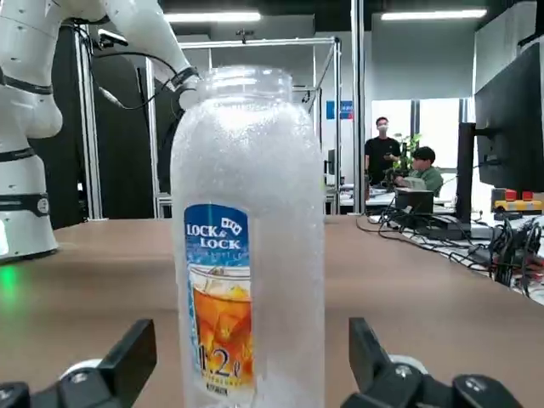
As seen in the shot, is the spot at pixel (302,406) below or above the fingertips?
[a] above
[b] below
b
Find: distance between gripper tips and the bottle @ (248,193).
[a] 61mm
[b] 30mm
a
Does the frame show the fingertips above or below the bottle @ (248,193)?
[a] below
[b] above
a
